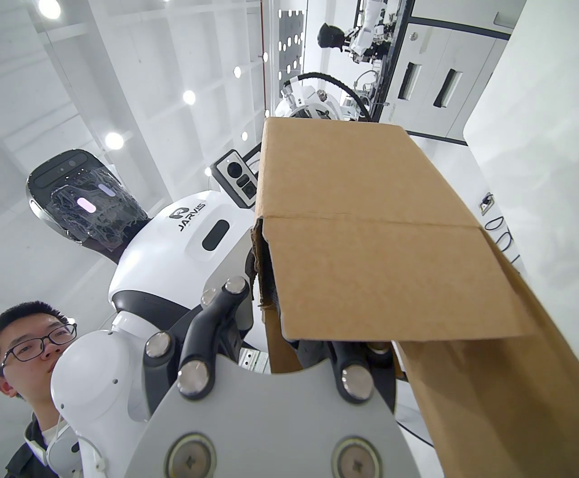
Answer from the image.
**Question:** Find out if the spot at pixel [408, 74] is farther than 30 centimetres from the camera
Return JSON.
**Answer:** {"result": true}

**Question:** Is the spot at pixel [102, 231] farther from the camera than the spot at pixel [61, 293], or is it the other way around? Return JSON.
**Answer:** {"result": "spot at pixel [61, 293]"}

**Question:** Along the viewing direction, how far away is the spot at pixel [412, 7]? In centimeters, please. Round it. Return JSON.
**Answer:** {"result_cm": 55}

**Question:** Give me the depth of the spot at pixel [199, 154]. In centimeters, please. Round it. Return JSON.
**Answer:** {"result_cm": 440}

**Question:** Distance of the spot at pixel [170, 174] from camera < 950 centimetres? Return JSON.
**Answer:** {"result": true}

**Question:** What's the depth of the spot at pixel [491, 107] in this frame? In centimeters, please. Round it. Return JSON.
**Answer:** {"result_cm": 42}

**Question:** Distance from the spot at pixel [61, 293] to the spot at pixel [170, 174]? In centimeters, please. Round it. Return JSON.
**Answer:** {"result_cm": 237}

